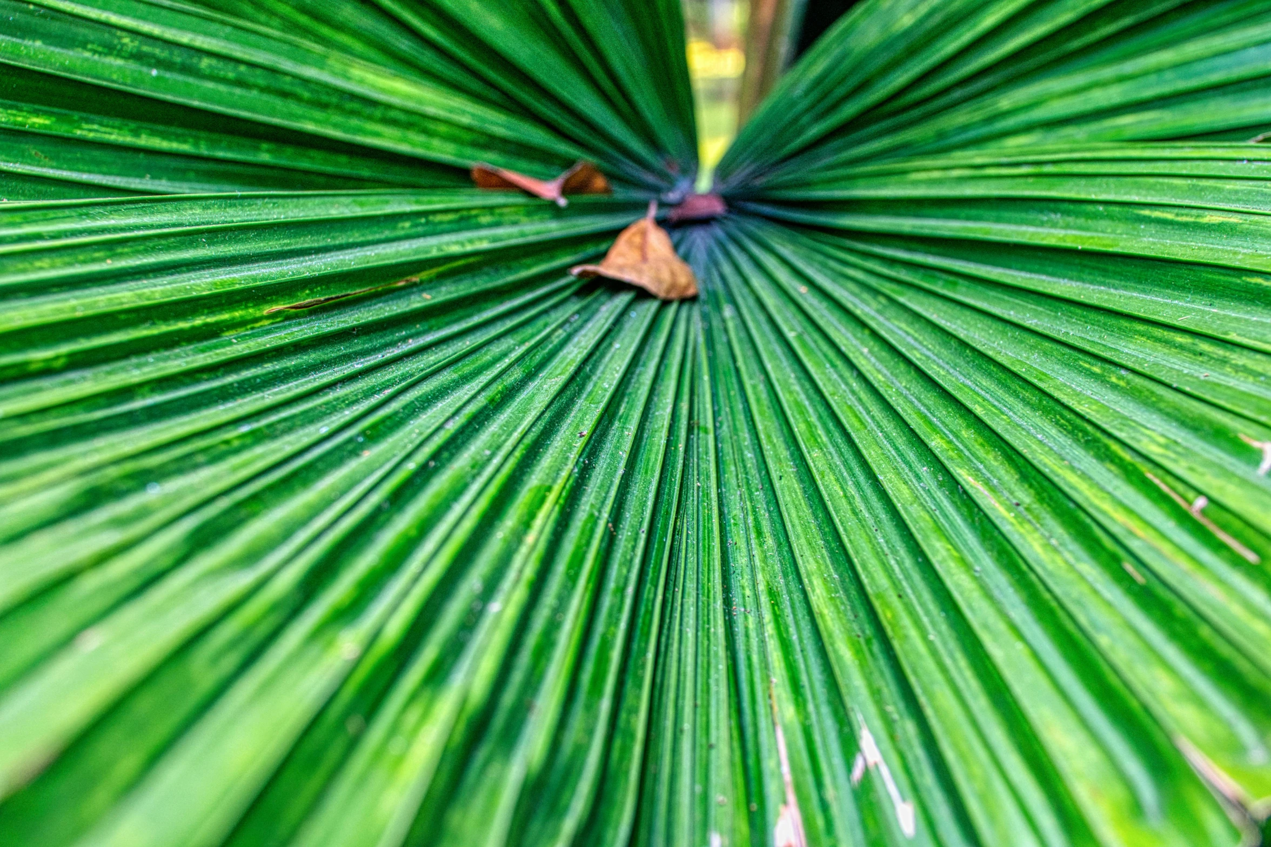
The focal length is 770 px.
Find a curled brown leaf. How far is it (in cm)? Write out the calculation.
Pixel: (646, 261)
Endpoints: (576, 265), (695, 278)
Span in pixels = √((695 - 576)² + (278 - 265)²) = 120 px
Real span ≈ 4.0 cm
Distance from the camera = focal length × real span / span in pixels = 770 × 4.0 / 120 = 25.7 cm
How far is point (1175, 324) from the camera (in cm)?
19.3
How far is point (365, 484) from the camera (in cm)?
16.9
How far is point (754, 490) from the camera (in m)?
0.204
